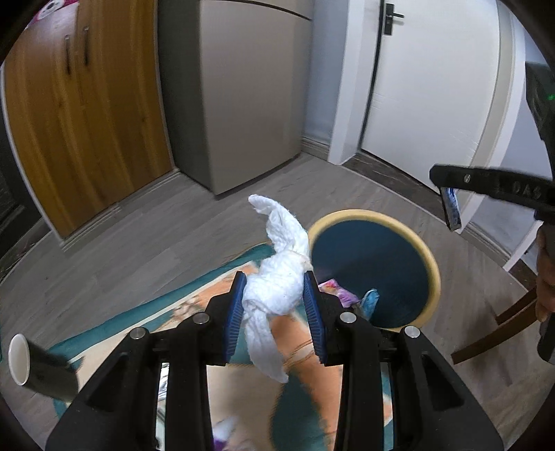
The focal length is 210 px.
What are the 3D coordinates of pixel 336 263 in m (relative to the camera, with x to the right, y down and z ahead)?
(0.144, 0.083, 0.479)

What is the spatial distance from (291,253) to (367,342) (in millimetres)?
79

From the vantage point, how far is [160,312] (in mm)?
272

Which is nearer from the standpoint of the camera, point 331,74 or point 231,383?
point 231,383

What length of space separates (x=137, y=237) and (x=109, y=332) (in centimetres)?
52.6

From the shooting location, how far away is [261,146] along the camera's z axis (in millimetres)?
843

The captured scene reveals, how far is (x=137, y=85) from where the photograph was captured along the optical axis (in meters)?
0.509

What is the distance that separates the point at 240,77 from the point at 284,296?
28.42 inches

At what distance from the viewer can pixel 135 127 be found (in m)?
0.601

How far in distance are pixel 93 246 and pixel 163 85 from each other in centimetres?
70.5

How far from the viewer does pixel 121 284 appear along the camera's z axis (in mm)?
535

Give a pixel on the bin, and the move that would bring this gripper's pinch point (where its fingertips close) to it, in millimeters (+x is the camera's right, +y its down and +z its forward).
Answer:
(430,256), offset (293, 20, 192)

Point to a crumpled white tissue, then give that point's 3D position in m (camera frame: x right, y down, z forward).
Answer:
(277, 274), at (0.002, 0.028, 0.125)

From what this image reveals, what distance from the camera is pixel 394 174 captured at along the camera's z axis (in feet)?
3.619

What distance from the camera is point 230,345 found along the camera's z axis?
7.2cm

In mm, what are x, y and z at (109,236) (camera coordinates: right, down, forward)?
(-663, 34, 670)

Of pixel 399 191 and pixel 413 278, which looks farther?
pixel 399 191

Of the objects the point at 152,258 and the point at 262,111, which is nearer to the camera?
the point at 152,258

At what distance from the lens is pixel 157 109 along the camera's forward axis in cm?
63.6
